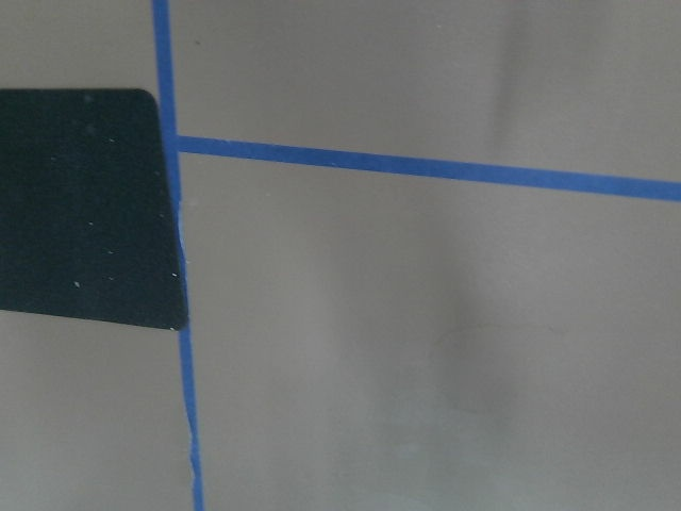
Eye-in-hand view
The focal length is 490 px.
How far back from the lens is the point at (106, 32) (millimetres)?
~276 millimetres
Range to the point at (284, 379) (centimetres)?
~35.2 centimetres
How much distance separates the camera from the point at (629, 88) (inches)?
~9.2 inches
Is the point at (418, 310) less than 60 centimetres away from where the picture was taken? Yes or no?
yes
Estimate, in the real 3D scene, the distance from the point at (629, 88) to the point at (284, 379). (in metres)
~0.273 metres
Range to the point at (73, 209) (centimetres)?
~32.9 centimetres
